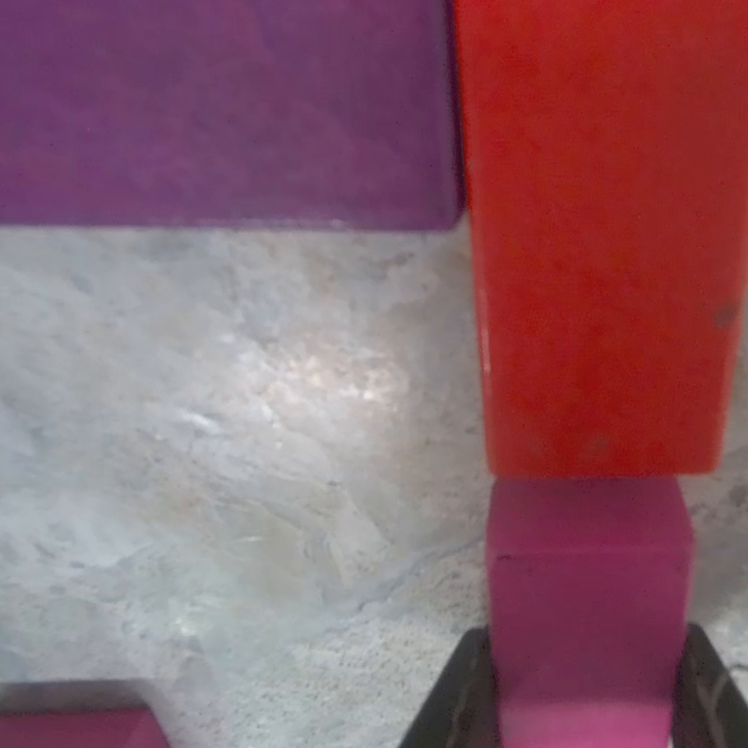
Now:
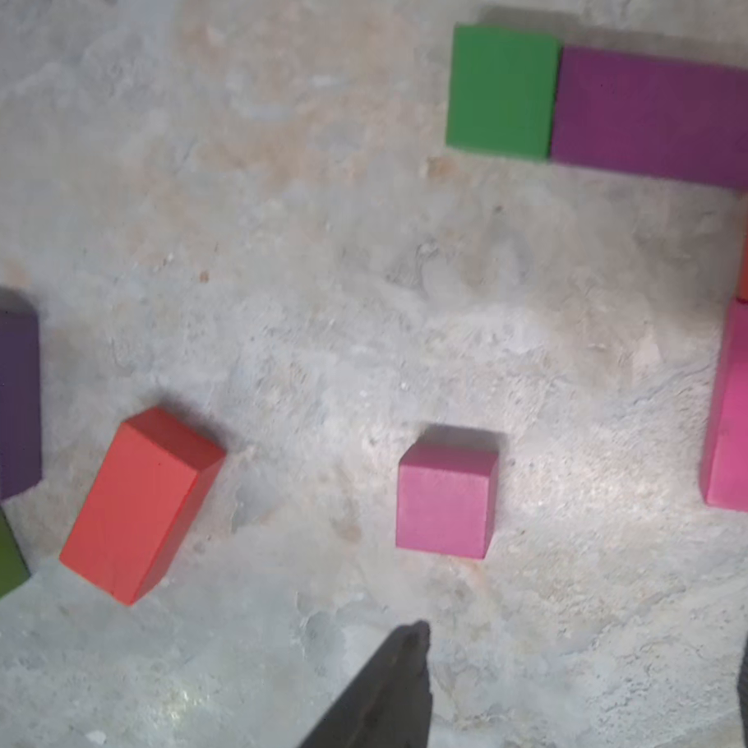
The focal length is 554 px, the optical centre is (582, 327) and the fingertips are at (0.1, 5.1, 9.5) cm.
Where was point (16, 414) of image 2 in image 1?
out of view
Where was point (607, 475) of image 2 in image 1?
[350, 706]
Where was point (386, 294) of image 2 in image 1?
out of view
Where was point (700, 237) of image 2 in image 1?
[396, 313]
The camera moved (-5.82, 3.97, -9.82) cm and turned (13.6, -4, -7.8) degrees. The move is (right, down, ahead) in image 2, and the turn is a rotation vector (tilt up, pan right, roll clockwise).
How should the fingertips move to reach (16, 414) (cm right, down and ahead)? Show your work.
Same point in image 1: out of view, so can't triangulate
Depth ≈ 19.3 cm
Right of the camera ≈ -19.8 cm
Down from the camera ≈ 2.8 cm
From the fingertips = (right, down, depth) − fingertips = (-19.8, 2.8, 19.3) − (0.1, 5.1, 9.5) = (-19.9, -2.3, 9.8) cm
Between the fingers? no
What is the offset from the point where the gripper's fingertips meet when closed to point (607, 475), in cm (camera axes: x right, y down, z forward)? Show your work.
Same point in image 1: (350, 706)
Lens distortion: small
With the camera's turn undone = (350, 706) rotated by (-13.6, 4, 7.8) degrees = (282, 879)
Disparity in y = 879 − 475 = 404 px
Pixels from centre = 879 − 327 = 552 px
Depth = (focal length × move down − pixels from centre × move ahead) ÷ disparity = (554 × 3.97 − 552 × (-9.82)) ÷ 404 = (2199.38 − (-5420.64)) ÷ 404 = 7620.02 ÷ 404 = 18.9 cm
Right of the camera ≈ 0.8 cm
Down from the camera ≈ 4.7 cm
From the fingertips = (right, down, depth) − fingertips = (0.8, 4.7, 18.9) − (0.1, 5.1, 9.5) = (0.7, -0.4, 9.4) cm
Between the fingers? no
